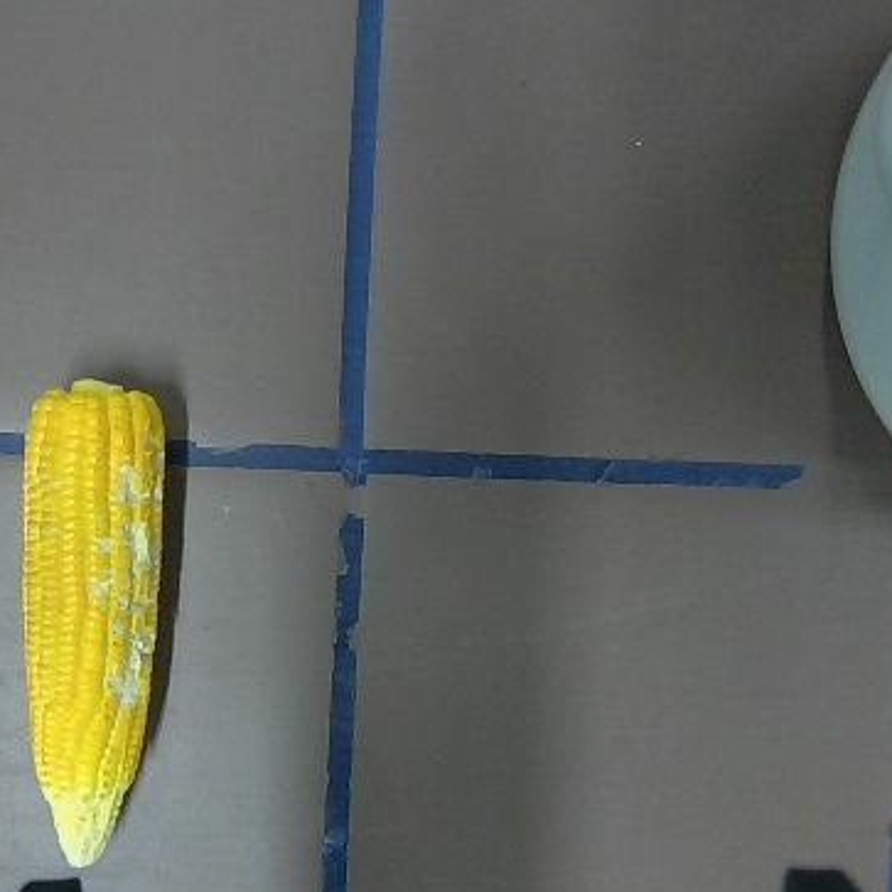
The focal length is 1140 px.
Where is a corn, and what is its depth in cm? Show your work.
Location: (97, 433)
Edges: (76, 866), (97, 382)
Size in the image = √((97 − 76)² + (866 − 382)²) = 484 px
Actual size ≈ 18.4 cm
Depth = focal length × actual size ÷ size in the image = 1140 × 18.4 ÷ 484 = 43.3 cm
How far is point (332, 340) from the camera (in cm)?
45.5
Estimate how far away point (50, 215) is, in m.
0.45
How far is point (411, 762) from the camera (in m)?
0.47
